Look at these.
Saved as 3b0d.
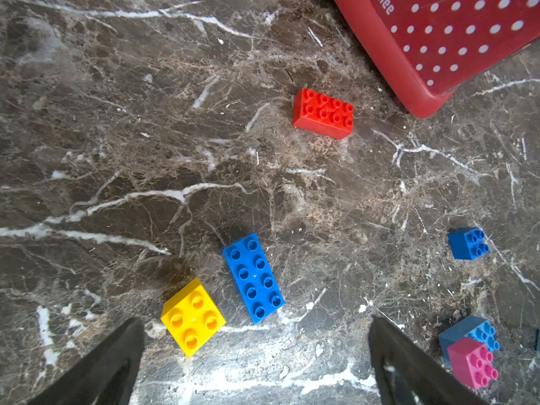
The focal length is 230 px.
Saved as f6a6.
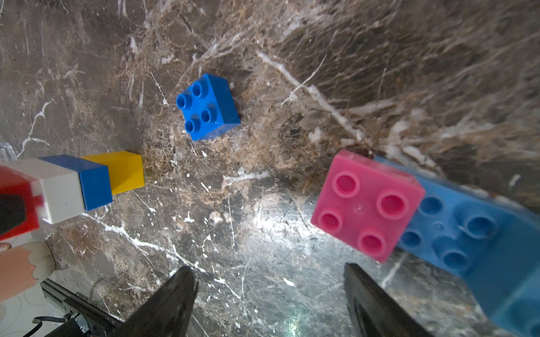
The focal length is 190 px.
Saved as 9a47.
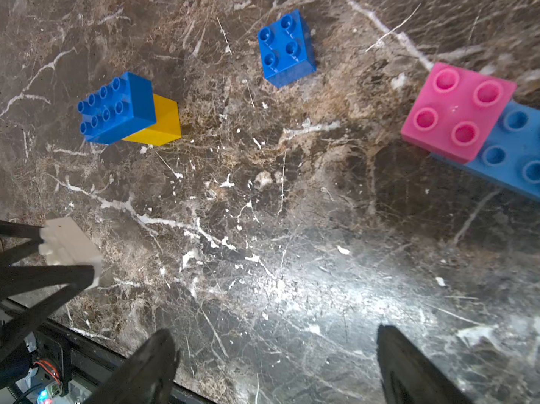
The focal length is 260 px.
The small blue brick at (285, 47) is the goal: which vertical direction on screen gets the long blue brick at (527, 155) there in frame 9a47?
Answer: Up
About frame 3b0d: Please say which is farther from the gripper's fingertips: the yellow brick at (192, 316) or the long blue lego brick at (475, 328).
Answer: The long blue lego brick
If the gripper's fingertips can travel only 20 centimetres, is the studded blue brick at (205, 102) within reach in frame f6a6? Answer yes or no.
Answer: Yes
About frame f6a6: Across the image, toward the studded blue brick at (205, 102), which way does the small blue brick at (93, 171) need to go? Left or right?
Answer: Right
